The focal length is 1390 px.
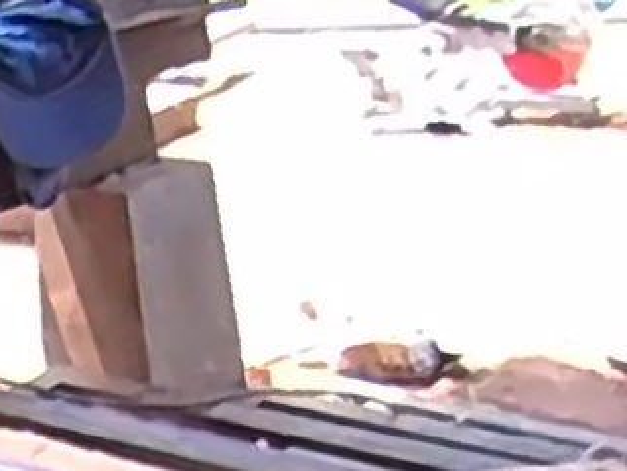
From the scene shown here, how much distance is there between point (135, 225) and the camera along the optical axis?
1571mm

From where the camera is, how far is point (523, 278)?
2.343 meters

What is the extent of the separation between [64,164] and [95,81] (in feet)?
0.310

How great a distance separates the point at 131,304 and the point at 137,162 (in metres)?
0.164

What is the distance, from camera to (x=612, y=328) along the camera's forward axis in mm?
2104

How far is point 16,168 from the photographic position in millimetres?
1463

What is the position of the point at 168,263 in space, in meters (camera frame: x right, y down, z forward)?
(-0.165, 0.032, 1.595)

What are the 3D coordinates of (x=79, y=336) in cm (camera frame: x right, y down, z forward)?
(-27.2, 11.8, 163.0)

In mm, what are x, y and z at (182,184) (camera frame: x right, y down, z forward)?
(-149, -58, 1594)

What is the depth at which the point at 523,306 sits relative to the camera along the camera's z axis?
222.6 cm

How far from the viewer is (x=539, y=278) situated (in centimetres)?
234.9

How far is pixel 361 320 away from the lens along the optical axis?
2.173m

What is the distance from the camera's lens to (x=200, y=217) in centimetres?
163.3

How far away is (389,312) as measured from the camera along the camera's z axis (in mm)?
2264

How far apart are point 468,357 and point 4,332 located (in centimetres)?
74.8

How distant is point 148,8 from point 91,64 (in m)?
0.107
